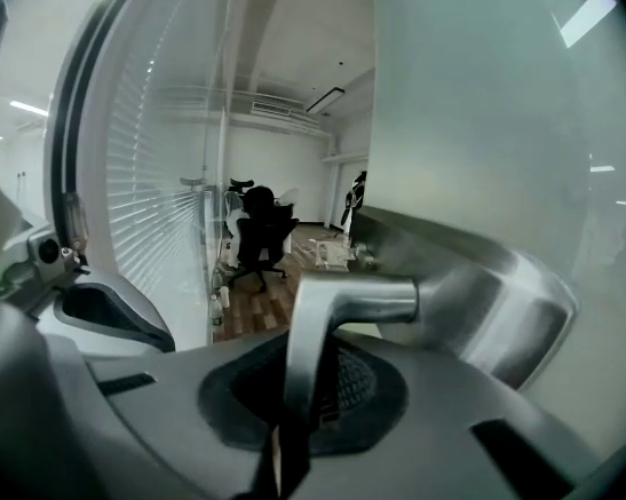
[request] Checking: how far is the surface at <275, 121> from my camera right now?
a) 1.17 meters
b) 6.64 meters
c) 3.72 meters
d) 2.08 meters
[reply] c
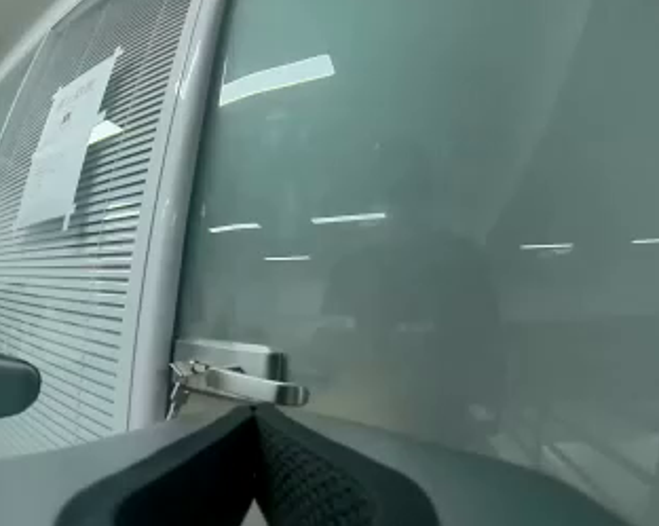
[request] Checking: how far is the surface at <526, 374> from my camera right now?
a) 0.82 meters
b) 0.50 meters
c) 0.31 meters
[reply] c
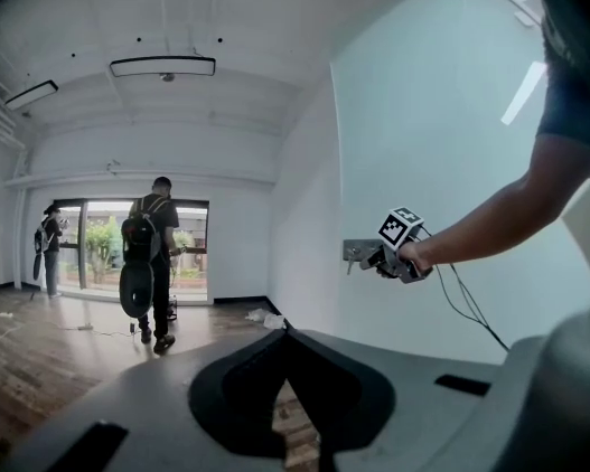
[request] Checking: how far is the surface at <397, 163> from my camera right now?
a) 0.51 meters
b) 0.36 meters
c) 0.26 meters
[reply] a
